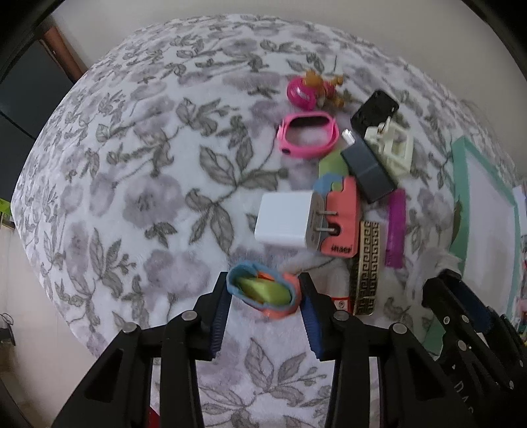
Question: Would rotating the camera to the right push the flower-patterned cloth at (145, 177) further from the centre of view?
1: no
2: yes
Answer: 2: yes

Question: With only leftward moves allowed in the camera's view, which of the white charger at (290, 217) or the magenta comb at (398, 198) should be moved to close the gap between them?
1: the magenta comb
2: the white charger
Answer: 1: the magenta comb

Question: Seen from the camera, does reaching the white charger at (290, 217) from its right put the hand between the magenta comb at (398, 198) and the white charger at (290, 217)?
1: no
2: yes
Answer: 2: yes

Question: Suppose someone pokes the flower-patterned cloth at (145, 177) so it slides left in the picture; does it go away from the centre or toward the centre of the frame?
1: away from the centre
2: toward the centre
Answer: 1: away from the centre

